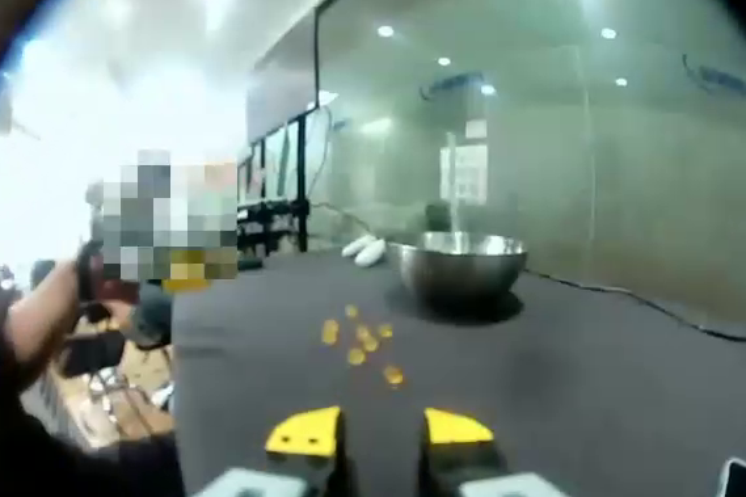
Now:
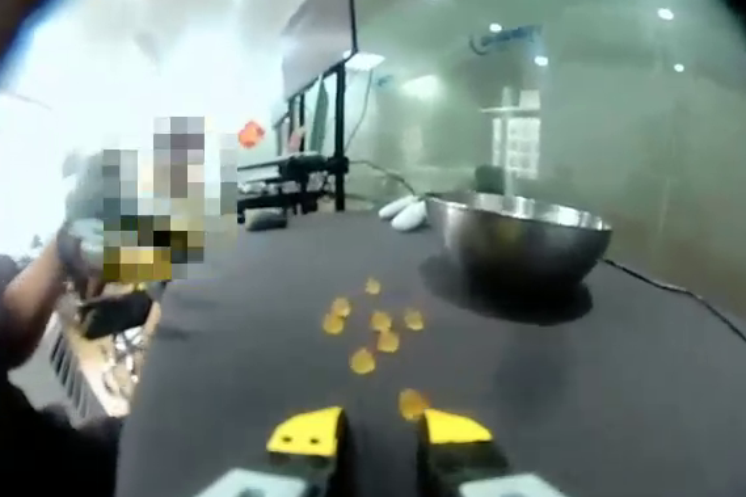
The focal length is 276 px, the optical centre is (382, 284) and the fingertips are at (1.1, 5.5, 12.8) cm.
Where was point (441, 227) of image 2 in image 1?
[397, 264]
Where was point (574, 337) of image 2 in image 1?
[515, 339]
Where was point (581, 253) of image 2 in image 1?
[506, 275]
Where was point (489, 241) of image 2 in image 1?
[435, 273]
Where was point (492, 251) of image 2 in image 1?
[437, 278]
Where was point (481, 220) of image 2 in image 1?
[428, 258]
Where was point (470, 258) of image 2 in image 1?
[422, 285]
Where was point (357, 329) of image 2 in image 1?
[346, 340]
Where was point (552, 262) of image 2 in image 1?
[482, 283]
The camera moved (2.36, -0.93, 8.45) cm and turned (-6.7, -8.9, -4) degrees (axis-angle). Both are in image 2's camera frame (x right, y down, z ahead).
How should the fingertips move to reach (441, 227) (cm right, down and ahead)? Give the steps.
Same point in image 1: (397, 264)
Lens distortion: small
Without the rotation = (397, 264) rotated by (6.7, 8.9, 4) degrees = (444, 233)
Shift in y = 233 − 227 = 6 px, too small to triangulate
Depth ≈ 23.6 cm
Right of the camera ≈ 5.2 cm
Down from the camera ≈ -5.0 cm
From the fingertips = (right, down, depth) − fingertips = (5.2, -5.0, 23.6) − (1.1, 5.5, 12.8) = (4.1, -10.5, 10.8) cm
Between the fingers? no
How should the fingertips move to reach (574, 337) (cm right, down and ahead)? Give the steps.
Same point in image 1: (515, 339)
Lens distortion: too large to triangulate
Depth ≈ 18.7 cm
Right of the camera ≈ 16.1 cm
Down from the camera ≈ 4.5 cm
From the fingertips = (right, down, depth) − fingertips = (16.1, 4.5, 18.7) − (1.1, 5.5, 12.8) = (15.0, -1.0, 5.9) cm
Between the fingers? no
